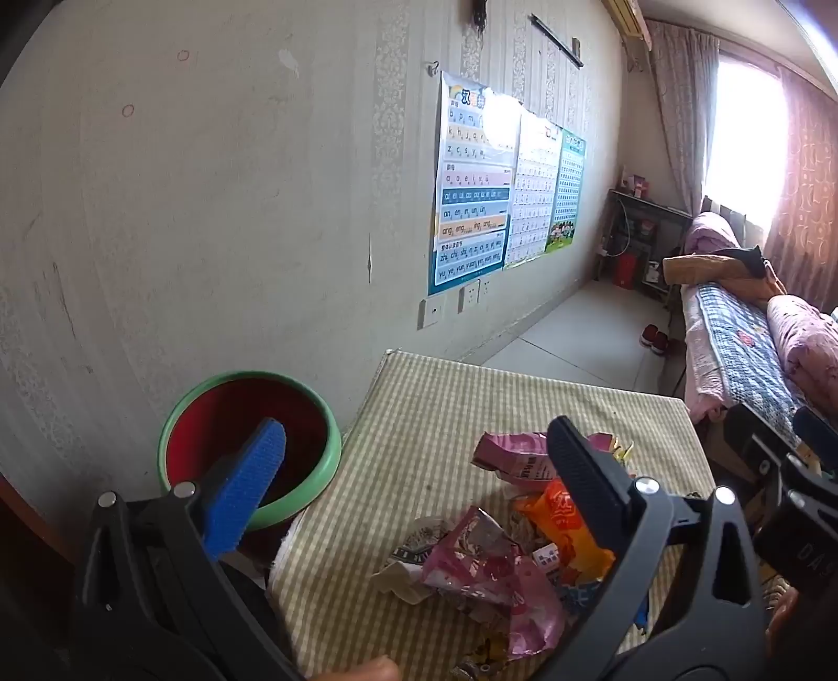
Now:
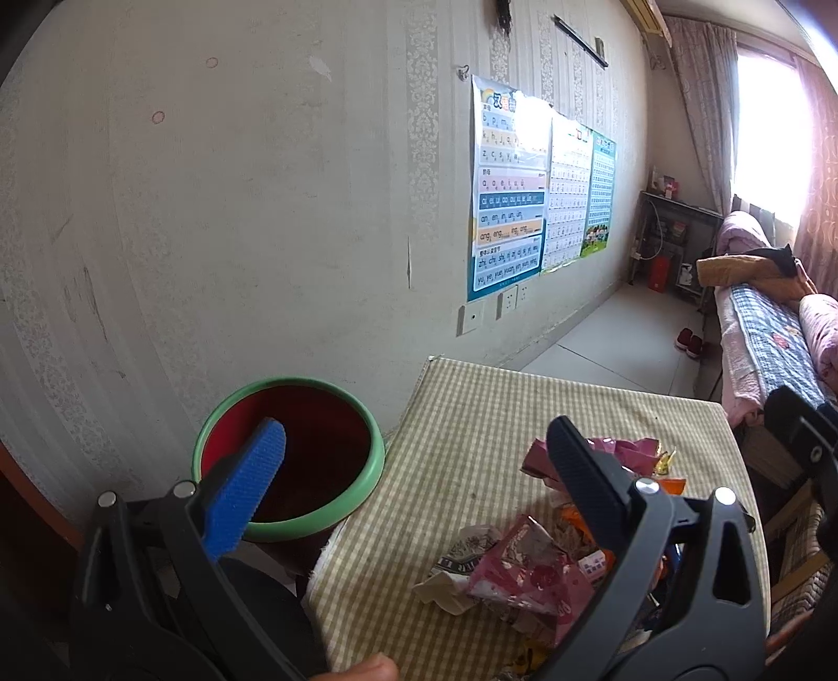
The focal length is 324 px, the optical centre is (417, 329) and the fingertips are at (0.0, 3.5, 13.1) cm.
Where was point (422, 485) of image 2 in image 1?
[378, 477]
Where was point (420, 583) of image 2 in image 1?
[377, 573]
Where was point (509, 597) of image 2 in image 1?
[463, 587]
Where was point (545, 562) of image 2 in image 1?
[497, 553]
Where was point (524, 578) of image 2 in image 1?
[477, 569]
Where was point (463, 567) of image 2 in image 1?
[418, 557]
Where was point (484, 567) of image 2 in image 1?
[437, 557]
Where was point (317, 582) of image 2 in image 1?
[278, 573]
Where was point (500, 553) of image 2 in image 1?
[452, 543]
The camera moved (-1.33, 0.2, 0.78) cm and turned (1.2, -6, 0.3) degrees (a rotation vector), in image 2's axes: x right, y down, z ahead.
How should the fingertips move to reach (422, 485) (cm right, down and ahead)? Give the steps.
In image 1: (378, 477)
Lens distortion: small
Without the rotation = (378, 477) rotated by (-1.2, 6, -0.3) degrees = (413, 484)
Shift in x = 413 - 422 = -9 px, too small to triangulate
Depth ~ 32.6 cm
Right of the camera ~ 0.7 cm
Down from the camera ~ 17.2 cm
From the fingertips = (right, down, depth) - fingertips = (0.7, 17.2, 32.6) - (0.0, 3.5, 13.1) = (0.7, 13.7, 19.5) cm
Would the fingertips close on that exact spot? no
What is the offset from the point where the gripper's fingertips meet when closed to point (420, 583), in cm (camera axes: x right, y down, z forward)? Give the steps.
In image 1: (377, 573)
Lens distortion: too large to triangulate
Depth ~ 20.8 cm
Right of the camera ~ 0.3 cm
Down from the camera ~ 21.2 cm
From the fingertips = (right, down, depth) - fingertips = (0.3, 21.2, 20.8) - (0.0, 3.5, 13.1) = (0.3, 17.7, 7.7) cm
Would the fingertips close on that exact spot? no
